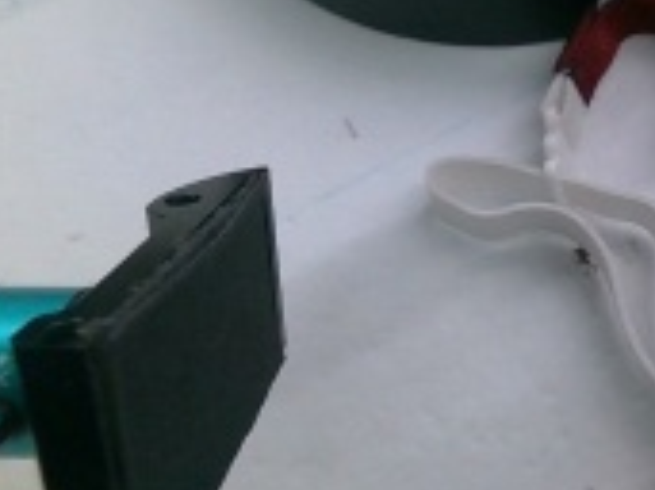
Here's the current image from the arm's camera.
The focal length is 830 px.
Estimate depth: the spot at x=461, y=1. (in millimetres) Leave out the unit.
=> 172
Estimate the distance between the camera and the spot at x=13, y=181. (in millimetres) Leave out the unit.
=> 197
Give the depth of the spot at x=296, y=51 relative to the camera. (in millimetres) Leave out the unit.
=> 195
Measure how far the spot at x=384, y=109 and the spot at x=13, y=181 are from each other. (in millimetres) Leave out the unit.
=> 81
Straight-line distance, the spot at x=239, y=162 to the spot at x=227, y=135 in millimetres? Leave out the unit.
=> 8
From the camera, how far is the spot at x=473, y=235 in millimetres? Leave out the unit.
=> 166
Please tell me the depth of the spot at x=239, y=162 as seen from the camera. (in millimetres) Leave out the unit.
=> 185
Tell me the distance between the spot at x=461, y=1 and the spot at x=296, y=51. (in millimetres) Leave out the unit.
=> 42
